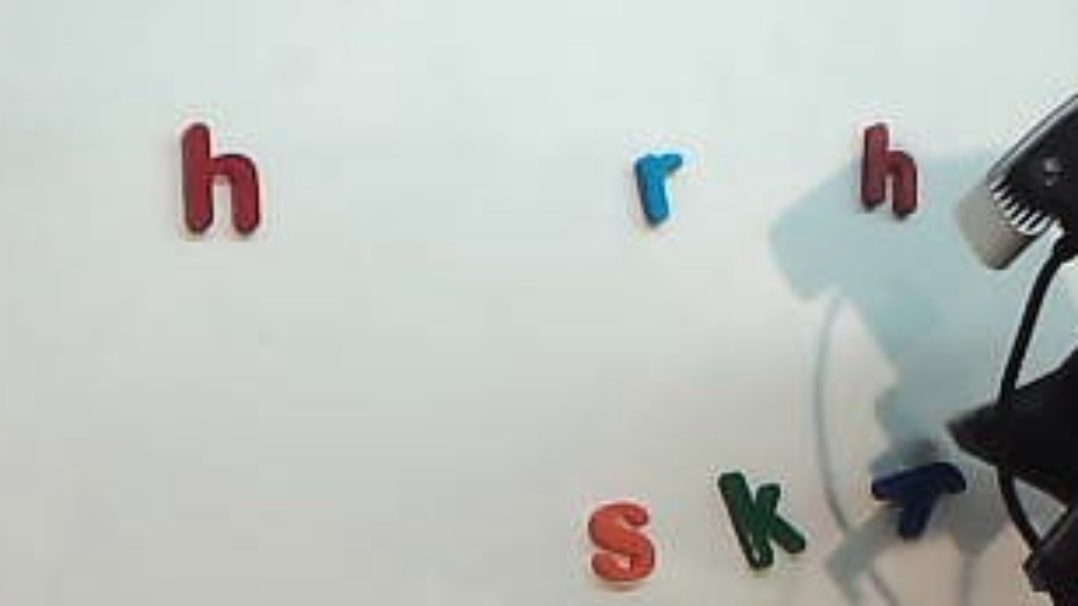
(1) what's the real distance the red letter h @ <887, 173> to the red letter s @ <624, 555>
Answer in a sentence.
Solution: The red letter h @ <887, 173> and the red letter s @ <624, 555> sit about 7.1 inches from each other.
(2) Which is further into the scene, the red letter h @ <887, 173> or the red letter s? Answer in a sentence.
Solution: When the red letter h @ <887, 173> and the red letter s are compared by camera distance, the farther is the red letter h.
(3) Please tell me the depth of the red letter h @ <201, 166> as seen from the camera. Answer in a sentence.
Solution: The red letter h @ <201, 166> has a depth from the camera of 18.0 inches.
